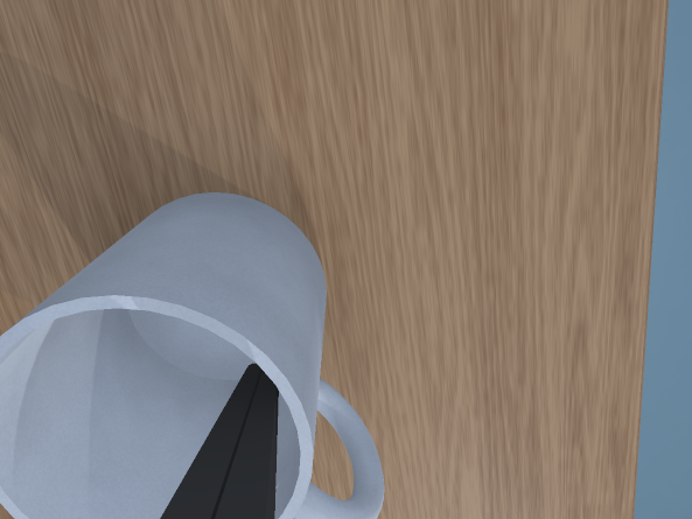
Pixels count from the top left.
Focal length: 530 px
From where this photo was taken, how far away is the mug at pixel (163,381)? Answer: approximately 20.0 cm
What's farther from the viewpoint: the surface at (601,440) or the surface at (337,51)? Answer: the surface at (601,440)
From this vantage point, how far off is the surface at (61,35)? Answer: approximately 17.1 cm
